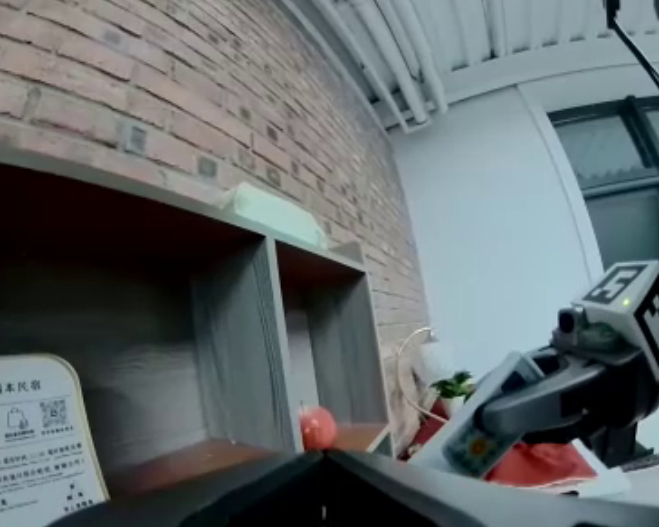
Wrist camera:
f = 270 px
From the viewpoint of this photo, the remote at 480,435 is 6.6 in away.
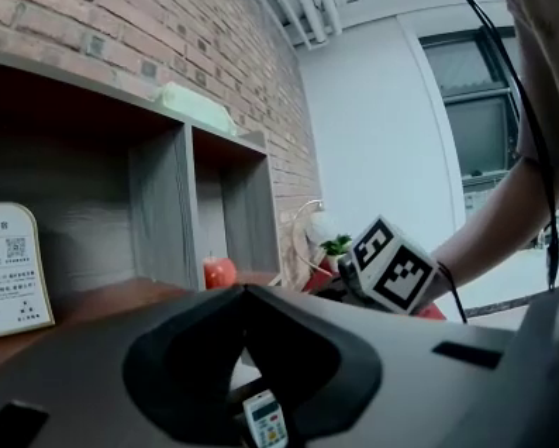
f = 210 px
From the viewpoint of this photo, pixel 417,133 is 59.3 in away.
